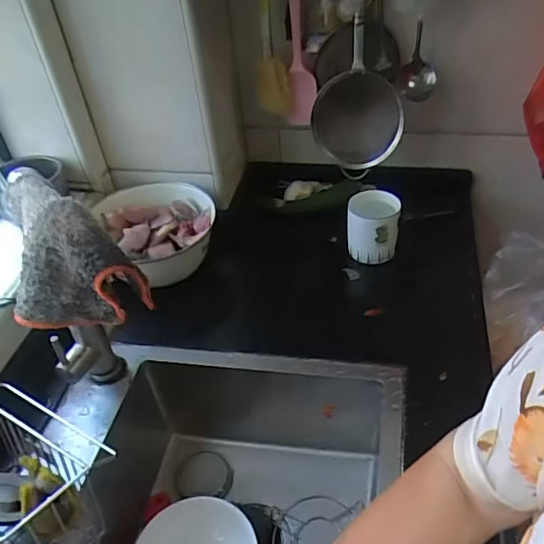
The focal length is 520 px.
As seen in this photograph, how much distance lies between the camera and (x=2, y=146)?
829 mm

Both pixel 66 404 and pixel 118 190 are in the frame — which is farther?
pixel 118 190

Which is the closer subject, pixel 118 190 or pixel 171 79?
pixel 118 190

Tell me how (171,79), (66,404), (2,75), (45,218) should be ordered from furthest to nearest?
(171,79)
(2,75)
(66,404)
(45,218)

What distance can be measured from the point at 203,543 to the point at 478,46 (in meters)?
0.802

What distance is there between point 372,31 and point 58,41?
17.35 inches

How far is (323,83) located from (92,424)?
0.603m

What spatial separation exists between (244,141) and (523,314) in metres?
0.582

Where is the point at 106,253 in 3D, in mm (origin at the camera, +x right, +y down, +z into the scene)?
(-132, -14, 429)

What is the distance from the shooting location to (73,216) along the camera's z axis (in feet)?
1.453

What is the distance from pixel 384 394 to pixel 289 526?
22.7 cm

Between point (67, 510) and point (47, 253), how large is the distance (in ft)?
0.839

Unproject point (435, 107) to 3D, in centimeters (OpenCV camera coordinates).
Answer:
(26.2, -26.0, 84.2)

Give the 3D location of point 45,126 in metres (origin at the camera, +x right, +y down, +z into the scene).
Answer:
(-0.355, -0.226, 0.872)

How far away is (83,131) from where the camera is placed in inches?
33.71

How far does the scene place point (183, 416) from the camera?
0.771 metres

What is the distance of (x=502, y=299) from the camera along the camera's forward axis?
2.427 feet

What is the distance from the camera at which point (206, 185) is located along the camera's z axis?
2.834 feet

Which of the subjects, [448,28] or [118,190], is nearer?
[448,28]

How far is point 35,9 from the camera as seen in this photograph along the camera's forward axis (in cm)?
74.3

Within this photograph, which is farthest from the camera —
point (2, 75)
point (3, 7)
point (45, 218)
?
point (2, 75)

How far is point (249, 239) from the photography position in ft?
2.873

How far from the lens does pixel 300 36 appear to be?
843 mm
